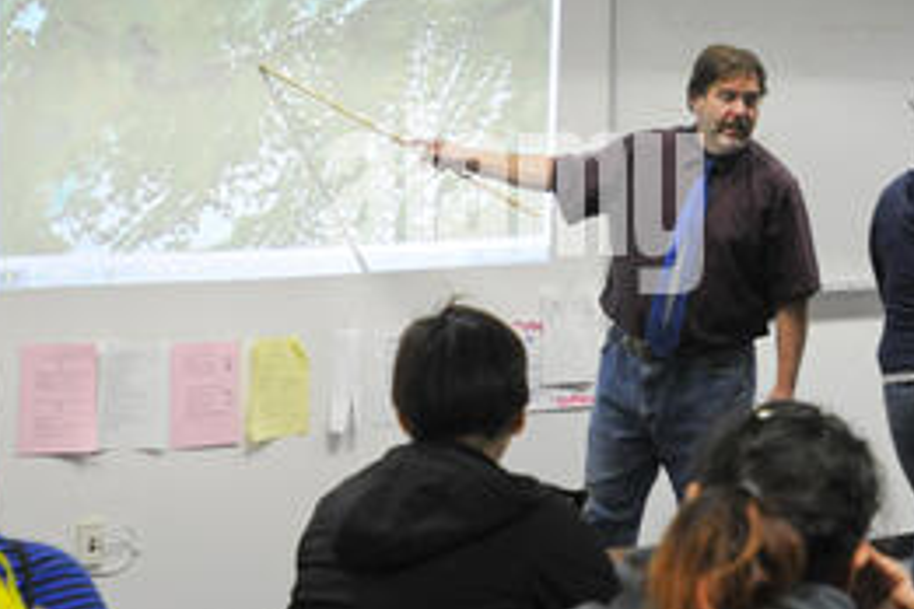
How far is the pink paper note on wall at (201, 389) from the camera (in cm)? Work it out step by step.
Edge pixels: (205, 341), (205, 449)
Real size ≈ 26.1 cm
Size in the image = 449 − 341 = 108 px
Focal length ≈ 1610 px
Depth = focal length × real size / size in the image = 1610 × 26.1 / 108 = 389.1 cm
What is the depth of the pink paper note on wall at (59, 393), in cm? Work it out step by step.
Edge pixels: (59, 343), (59, 457)
Real size ≈ 26.4 cm
Size in the image = 457 − 343 = 114 px
Depth = focal length × real size / size in the image = 1610 × 26.4 / 114 = 372.8 cm
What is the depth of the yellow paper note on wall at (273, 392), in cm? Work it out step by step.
Edge pixels: (275, 336), (275, 442)
Real size ≈ 26.4 cm
Size in the image = 442 − 336 = 106 px
Depth = focal length × real size / size in the image = 1610 × 26.4 / 106 = 401.0 cm
